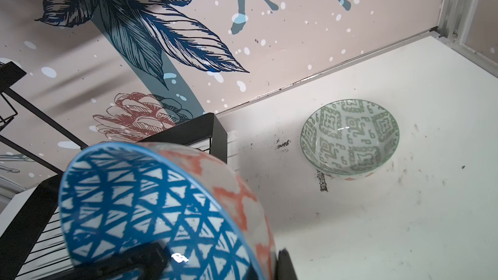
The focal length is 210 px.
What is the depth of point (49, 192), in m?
0.434
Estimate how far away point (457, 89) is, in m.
0.317
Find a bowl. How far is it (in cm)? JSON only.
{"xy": [350, 135], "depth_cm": 31.2}
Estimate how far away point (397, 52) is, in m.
0.412
